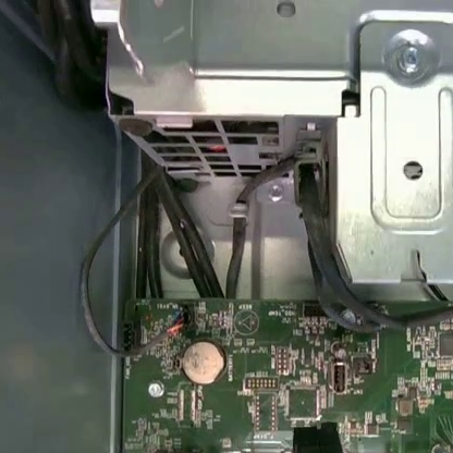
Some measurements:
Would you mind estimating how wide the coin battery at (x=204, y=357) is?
around 2.2 cm
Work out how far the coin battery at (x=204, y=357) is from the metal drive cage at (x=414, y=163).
around 13.1 cm
